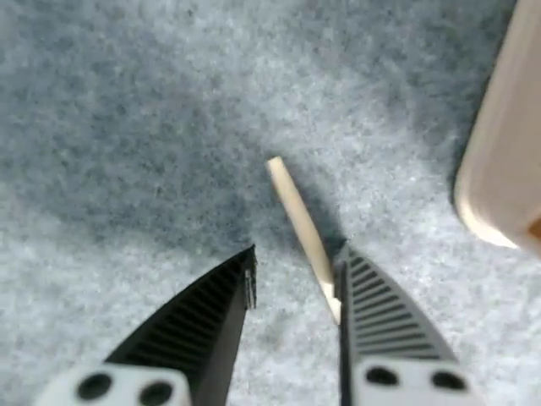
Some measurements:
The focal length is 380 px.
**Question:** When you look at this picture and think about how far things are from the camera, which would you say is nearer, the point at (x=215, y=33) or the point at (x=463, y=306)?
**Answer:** the point at (x=215, y=33)

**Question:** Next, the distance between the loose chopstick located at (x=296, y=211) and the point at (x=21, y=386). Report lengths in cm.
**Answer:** 12.1 cm

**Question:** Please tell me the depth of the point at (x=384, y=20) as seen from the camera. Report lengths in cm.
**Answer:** 10.1 cm

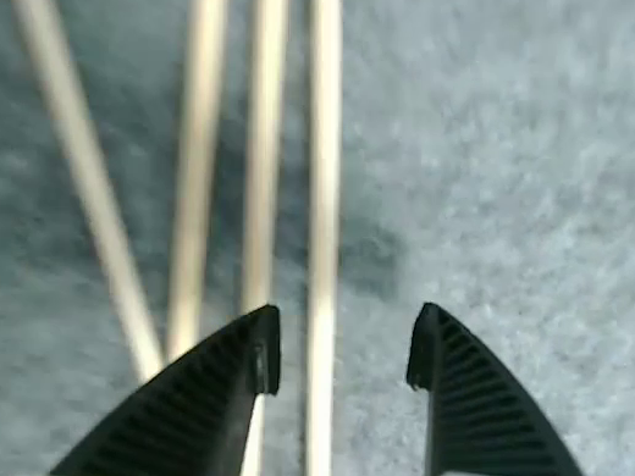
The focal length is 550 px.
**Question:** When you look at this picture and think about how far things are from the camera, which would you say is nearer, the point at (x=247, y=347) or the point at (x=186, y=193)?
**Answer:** the point at (x=247, y=347)

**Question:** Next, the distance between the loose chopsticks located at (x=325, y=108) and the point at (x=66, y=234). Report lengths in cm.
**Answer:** 7.0 cm

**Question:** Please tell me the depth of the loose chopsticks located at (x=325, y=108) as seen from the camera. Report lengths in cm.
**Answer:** 12.6 cm

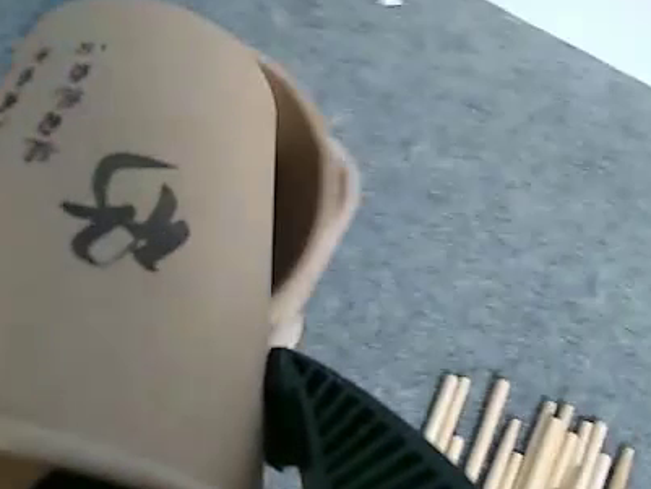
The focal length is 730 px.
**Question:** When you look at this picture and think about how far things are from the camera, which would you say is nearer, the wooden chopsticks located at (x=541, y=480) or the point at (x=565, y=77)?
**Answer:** the wooden chopsticks located at (x=541, y=480)

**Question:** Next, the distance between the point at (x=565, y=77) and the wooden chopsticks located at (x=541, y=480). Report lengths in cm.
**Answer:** 21.3 cm

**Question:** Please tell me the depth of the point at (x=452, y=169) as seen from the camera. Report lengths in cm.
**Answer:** 37.6 cm

